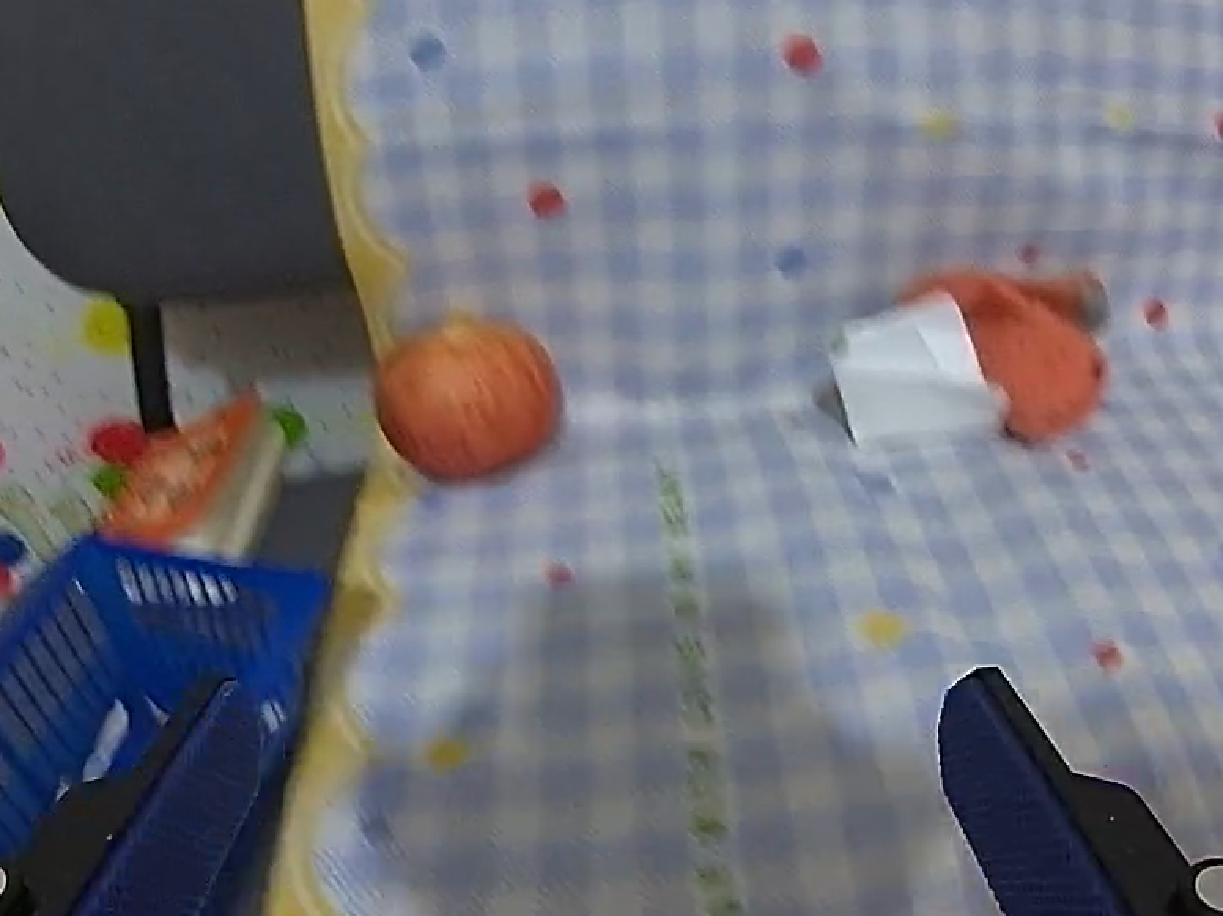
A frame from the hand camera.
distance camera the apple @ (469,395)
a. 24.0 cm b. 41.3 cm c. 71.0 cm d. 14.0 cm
b
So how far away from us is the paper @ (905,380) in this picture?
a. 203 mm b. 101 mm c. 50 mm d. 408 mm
d
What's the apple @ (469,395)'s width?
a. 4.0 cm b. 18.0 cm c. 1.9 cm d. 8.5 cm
d
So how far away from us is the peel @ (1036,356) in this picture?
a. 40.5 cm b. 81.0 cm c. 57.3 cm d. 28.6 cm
a
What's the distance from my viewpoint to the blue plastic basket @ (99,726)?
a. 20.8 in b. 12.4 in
b
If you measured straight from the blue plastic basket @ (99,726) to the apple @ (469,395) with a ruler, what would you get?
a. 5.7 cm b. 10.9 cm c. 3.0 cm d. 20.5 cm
d
